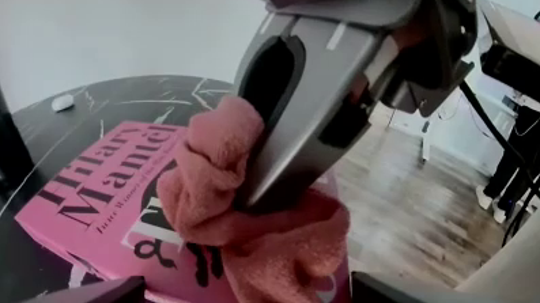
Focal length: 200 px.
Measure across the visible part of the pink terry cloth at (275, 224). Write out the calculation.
Real size ≈ 6.4 cm
Edges: (225, 269), (315, 189)
Size in the image = √((315 - 225)² + (269 - 189)²) = 120 px
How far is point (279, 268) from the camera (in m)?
0.078
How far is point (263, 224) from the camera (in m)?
0.103
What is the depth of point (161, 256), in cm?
10.1
